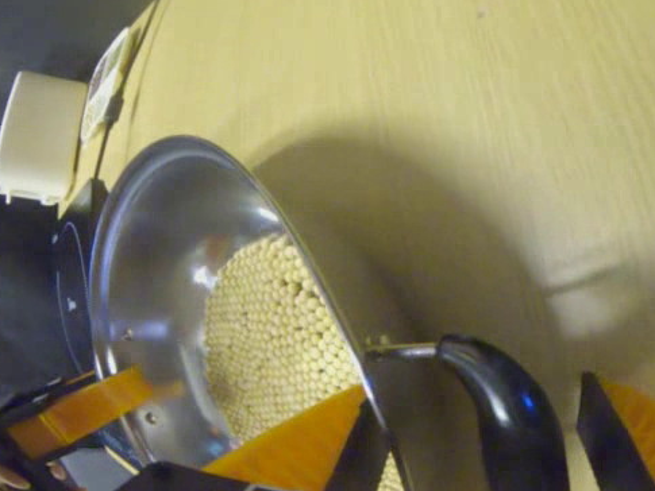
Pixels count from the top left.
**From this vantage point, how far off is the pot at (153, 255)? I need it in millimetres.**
about 294 mm

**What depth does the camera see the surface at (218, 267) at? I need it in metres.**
about 0.296 m

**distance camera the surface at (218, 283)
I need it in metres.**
about 0.299 m

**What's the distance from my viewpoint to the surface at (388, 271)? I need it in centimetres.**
about 19.9 cm

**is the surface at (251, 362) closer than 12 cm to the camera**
no

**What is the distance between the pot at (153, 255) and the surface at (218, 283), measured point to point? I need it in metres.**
about 0.053 m

